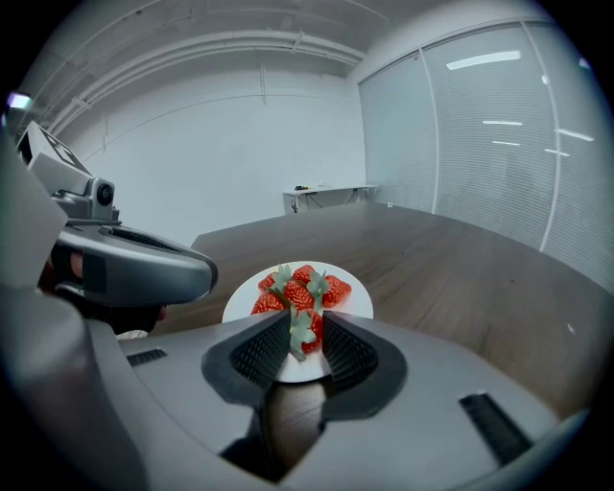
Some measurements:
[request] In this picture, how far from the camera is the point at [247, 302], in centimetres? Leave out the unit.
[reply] 14.6
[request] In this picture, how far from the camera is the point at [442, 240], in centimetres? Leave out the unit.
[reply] 25.9
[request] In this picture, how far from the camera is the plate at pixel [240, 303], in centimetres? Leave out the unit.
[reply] 14.3
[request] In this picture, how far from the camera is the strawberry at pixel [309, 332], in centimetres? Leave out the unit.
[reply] 10.2
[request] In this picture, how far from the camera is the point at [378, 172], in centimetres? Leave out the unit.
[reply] 172.2
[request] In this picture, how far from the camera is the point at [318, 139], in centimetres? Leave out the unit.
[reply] 173.2
